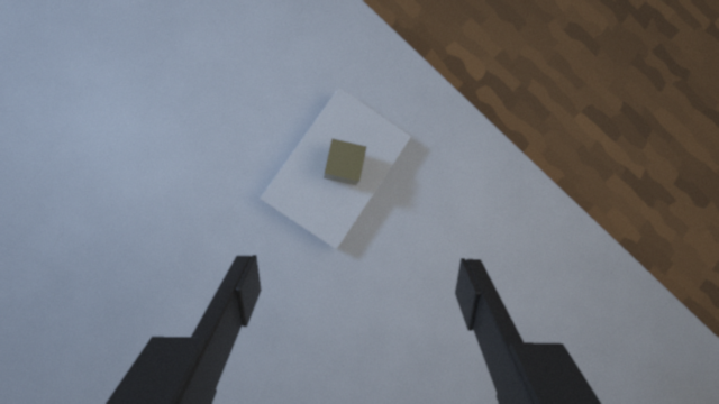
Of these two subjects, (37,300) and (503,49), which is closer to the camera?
(37,300)

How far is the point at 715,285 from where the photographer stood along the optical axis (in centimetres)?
137.8

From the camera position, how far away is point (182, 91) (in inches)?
14.76

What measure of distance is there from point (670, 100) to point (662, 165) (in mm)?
274

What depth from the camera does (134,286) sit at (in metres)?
0.354

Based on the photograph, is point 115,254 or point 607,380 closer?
point 115,254

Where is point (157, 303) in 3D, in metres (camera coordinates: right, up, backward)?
(-0.205, -0.103, -0.355)

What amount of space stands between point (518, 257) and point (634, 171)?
1336 mm

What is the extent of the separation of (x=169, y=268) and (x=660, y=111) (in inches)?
71.20

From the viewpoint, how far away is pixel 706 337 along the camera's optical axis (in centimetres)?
42.3

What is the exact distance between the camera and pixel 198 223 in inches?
14.41

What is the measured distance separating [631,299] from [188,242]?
0.509 m

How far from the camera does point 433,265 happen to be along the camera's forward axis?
0.392 meters

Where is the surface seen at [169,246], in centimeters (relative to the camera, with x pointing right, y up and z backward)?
(-19.6, -4.6, -36.1)

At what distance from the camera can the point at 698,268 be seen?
54.15 inches

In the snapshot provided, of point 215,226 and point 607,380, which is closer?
point 215,226

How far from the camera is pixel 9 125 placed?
35.3 cm
